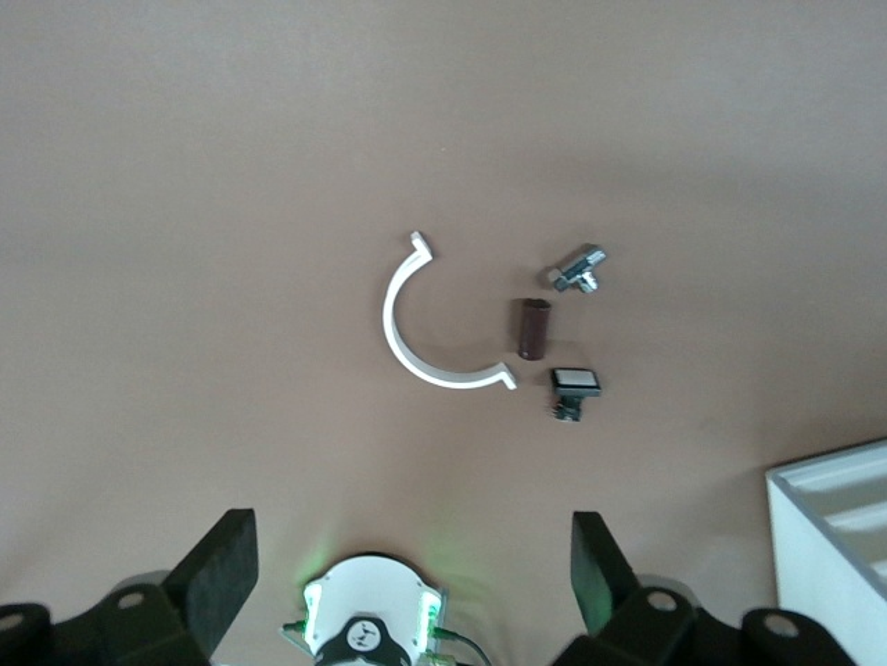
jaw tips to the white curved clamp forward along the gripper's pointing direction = 0.429 m.
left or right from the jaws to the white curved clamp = Right.
